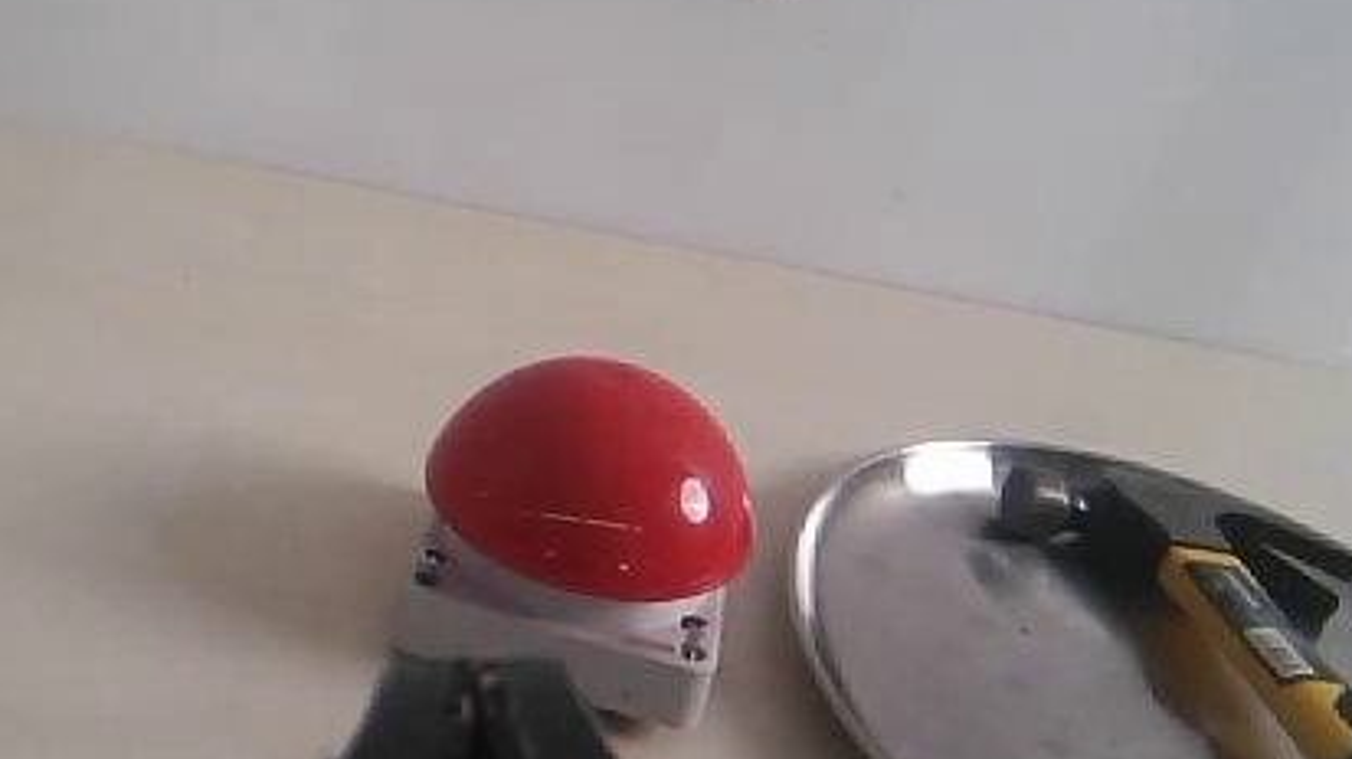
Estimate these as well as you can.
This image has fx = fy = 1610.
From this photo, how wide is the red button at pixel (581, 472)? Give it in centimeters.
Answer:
My estimate is 7.5 cm.
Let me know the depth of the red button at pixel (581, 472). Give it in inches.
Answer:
About 14.2 in.
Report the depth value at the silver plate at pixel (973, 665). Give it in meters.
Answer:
It's roughly 0.464 m from the lens.
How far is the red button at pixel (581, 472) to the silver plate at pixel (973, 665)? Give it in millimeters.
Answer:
Best guess: 171 mm.
